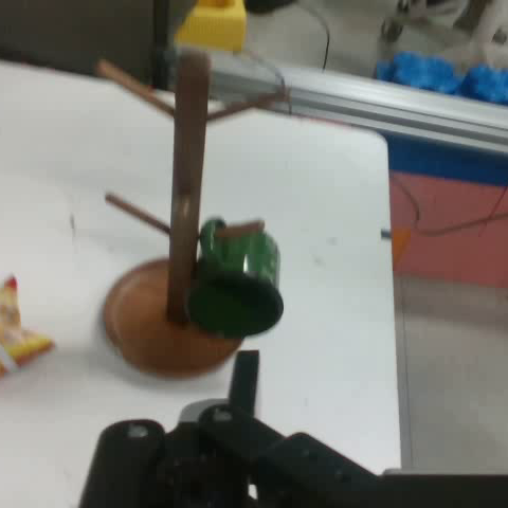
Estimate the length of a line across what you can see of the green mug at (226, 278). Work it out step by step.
Physical size ≈ 7.3 cm
Endpoints: (195, 272), (277, 289)
Size in the image = √((277 − 195)² + (289 − 272)²) = 84 px
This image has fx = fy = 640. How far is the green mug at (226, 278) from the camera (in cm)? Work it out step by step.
Depth = focal length × physical size / size in the image = 640 × 7.3 / 84 = 55.6 cm
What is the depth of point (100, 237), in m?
0.720
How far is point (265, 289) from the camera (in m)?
0.567
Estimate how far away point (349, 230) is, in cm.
79.6
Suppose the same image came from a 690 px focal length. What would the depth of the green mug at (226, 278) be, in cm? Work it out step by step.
Depth = focal length × physical size / size in the image = 690 × 7.3 / 84 = 60.0 cm
